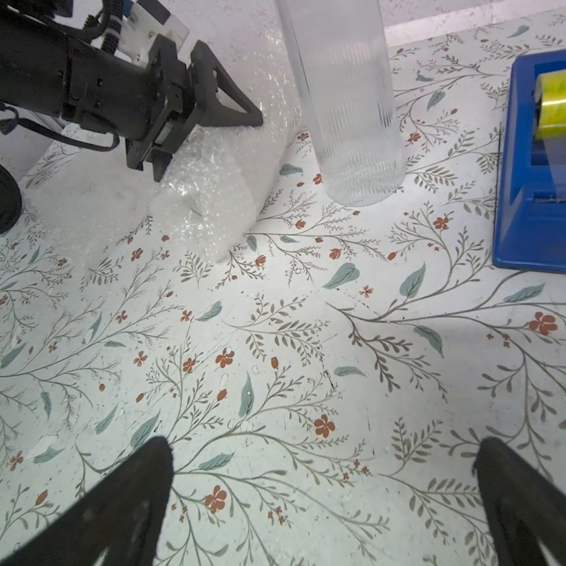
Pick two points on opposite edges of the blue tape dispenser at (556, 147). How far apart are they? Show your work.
Real span ≈ 15.8 cm
Endpoints: (549, 271), (563, 50)
Span in the image = sqrt((563 - 549)^2 + (271 - 50)^2) = 221 px
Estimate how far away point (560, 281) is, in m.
0.226
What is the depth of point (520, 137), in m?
0.225
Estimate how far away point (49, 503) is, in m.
0.257
